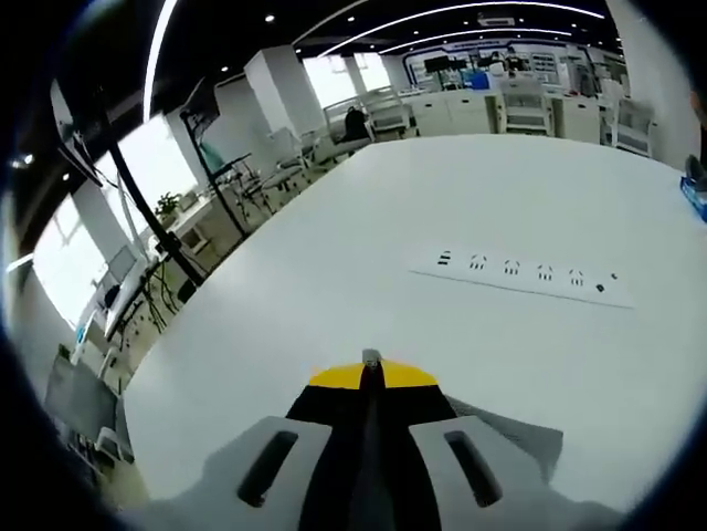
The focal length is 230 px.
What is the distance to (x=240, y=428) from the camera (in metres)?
0.18

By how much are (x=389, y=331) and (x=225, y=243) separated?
3049 millimetres

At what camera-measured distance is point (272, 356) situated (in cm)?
25.0

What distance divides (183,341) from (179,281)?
2257mm

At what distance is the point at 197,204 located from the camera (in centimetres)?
194.4

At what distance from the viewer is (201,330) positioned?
33.4cm

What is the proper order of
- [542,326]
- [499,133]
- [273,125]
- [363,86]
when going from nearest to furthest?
[542,326] → [499,133] → [273,125] → [363,86]

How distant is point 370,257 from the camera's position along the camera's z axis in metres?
0.33

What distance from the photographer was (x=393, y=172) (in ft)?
1.83

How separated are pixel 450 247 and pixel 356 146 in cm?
224.5

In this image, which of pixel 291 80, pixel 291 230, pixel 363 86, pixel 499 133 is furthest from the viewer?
pixel 363 86

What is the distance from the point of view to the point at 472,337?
193 mm

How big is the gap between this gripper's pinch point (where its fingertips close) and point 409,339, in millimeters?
97

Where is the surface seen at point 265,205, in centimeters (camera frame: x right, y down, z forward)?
(-138.1, -73.3, 297.0)

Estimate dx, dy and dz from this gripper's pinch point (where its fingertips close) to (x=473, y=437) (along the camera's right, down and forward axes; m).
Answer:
(0.020, -0.004, -0.080)

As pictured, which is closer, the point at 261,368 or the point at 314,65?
the point at 261,368

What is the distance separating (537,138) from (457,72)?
532.5 cm

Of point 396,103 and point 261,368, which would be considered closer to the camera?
point 261,368

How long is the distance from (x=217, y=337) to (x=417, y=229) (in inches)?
14.21

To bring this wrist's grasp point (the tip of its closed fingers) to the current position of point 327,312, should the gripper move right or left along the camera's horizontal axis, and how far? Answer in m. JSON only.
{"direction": "left", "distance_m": 0.058}

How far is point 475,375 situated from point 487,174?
1.301 feet

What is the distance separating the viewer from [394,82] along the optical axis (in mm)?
5301

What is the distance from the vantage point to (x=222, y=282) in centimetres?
43.1

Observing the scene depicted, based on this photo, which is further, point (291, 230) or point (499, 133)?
point (499, 133)

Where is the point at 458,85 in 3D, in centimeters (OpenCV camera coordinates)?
(214.5, -397.7, 400.2)

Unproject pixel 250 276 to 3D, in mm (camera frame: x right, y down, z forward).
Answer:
(-221, 34, 408)

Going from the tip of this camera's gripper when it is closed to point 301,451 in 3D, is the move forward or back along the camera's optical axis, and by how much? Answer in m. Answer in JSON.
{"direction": "back", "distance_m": 0.081}
